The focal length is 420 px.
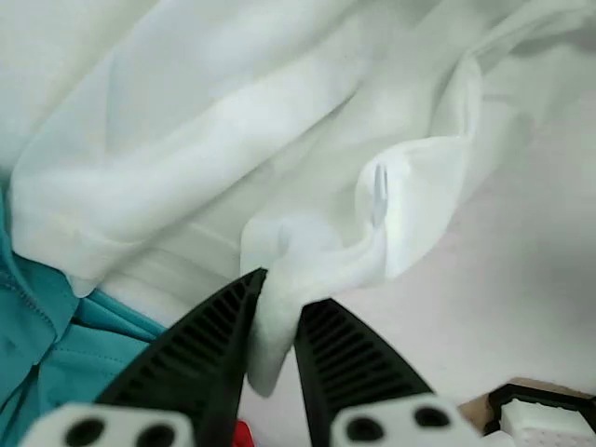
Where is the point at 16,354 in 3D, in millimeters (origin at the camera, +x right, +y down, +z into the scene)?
(-114, 53, 169)

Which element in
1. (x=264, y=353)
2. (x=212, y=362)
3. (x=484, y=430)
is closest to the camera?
(x=212, y=362)

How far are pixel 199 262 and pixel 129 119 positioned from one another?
0.223ft

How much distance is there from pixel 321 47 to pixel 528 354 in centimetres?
19.7

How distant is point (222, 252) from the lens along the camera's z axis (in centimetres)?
18.9

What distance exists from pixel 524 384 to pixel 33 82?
0.28 meters

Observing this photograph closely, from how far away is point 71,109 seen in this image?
153 mm

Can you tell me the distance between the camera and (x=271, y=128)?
16.1 centimetres

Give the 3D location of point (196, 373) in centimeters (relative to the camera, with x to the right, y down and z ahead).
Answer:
(-2.1, 3.2, 8.9)

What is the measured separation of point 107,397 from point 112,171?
0.11 metres

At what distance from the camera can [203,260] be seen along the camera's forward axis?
0.19m

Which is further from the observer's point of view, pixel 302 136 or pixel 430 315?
pixel 430 315

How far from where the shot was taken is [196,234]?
0.602ft

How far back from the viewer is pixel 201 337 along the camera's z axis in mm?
101

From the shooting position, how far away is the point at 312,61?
15.2 cm

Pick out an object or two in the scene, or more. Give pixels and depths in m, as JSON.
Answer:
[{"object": "teal shirt", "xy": [37, 345], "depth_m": 0.171}]

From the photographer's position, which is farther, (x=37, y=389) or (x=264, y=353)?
(x=37, y=389)

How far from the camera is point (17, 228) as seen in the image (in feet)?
0.53
